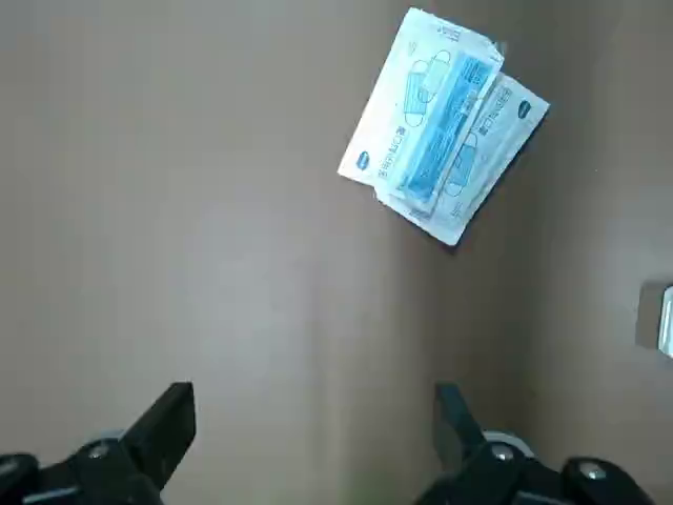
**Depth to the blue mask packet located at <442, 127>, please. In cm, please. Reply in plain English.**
It's roughly 56.3 cm from the lens.

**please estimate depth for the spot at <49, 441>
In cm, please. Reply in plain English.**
That's 66.2 cm.

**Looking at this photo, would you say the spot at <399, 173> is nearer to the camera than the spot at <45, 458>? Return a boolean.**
true

